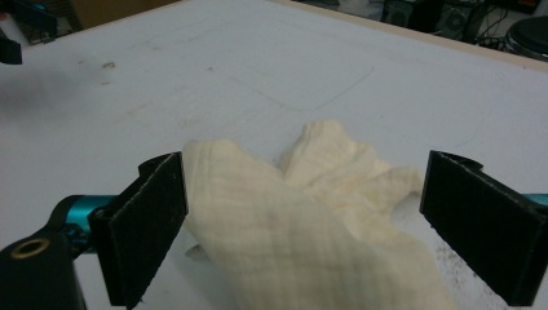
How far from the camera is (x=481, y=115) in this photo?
27.0 centimetres

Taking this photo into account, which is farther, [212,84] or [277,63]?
[277,63]

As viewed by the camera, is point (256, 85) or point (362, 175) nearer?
point (362, 175)

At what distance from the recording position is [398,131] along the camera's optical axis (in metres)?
0.261

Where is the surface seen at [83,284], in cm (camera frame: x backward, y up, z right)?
(-17.5, -8.2, -11.9)

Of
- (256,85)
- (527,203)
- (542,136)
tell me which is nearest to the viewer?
(527,203)

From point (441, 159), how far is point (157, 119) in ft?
0.910

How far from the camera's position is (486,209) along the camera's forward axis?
2.76 inches

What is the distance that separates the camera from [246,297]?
0.121 metres

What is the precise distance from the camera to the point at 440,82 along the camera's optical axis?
31.8cm

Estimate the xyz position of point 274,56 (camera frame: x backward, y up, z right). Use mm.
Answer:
(-391, 137, 1)

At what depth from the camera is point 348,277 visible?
112 mm

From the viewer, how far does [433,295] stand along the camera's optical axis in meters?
0.114

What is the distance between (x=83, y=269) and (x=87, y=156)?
0.391ft

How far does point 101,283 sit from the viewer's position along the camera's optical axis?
0.175 metres

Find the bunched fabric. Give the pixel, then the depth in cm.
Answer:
(304, 218), 12.2 cm

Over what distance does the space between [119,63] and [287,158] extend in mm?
328

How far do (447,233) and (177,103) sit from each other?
0.295m
